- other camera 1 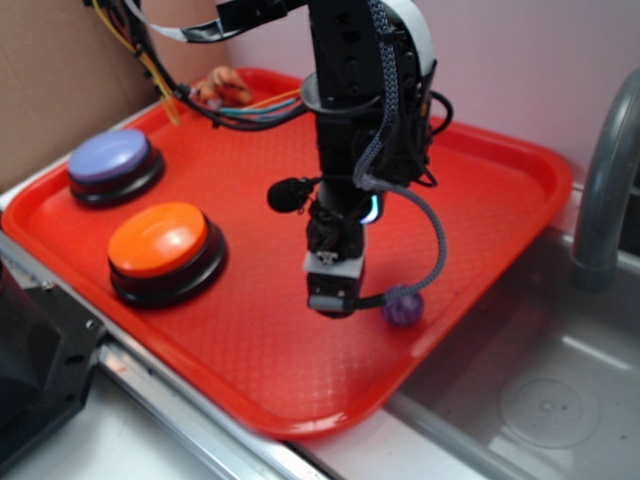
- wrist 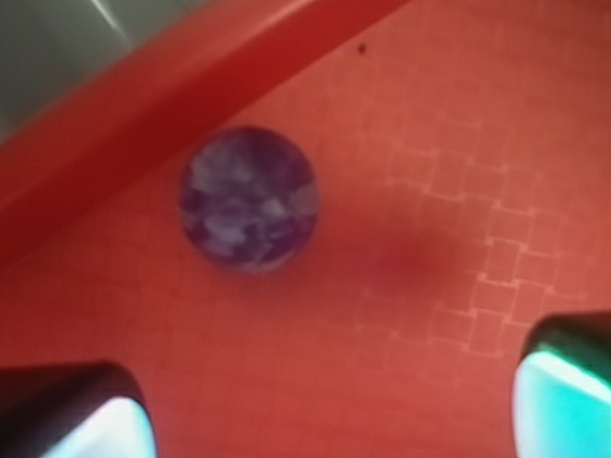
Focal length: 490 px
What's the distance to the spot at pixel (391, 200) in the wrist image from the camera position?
~11.6 cm

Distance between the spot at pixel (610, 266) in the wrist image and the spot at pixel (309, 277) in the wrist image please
~7.7 cm

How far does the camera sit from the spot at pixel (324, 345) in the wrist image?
~12.0 cm

